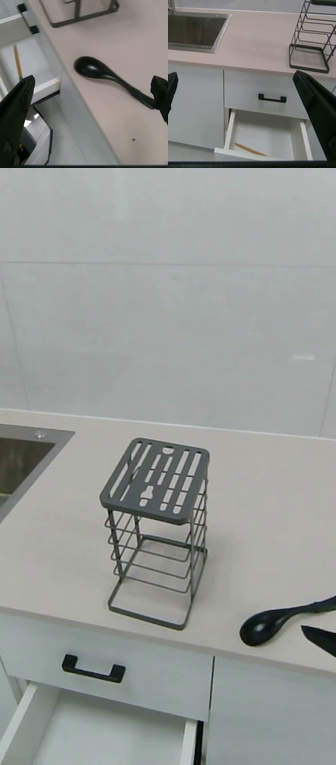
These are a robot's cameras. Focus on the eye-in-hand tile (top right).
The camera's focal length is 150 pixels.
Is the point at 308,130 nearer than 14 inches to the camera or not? no
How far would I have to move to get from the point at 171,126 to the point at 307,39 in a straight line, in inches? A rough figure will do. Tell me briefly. It comes to 31 inches.
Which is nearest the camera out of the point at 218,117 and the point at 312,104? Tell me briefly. It looks like the point at 312,104 is nearer.
